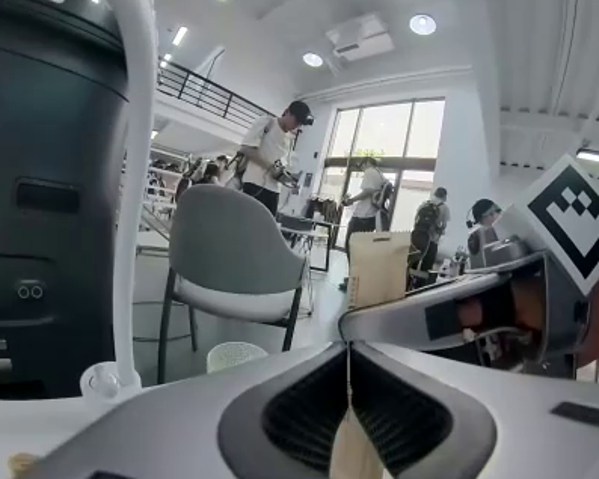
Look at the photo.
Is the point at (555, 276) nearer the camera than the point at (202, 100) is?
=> yes
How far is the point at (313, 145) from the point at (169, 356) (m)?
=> roughly 6.32 metres
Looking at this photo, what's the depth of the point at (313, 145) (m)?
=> roughly 6.31 metres
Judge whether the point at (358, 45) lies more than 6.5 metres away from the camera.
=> no
